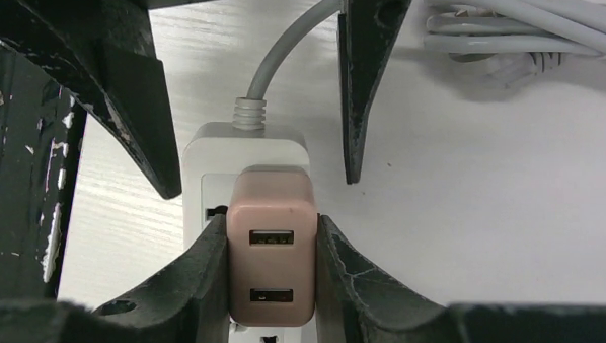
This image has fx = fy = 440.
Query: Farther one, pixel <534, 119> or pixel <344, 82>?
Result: pixel <534, 119>
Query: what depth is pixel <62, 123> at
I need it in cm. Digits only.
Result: 24.1
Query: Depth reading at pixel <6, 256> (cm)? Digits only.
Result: 24.5
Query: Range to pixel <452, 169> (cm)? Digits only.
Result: 23.9
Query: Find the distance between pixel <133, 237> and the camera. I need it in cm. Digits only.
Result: 24.4
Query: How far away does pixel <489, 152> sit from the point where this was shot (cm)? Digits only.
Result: 23.8
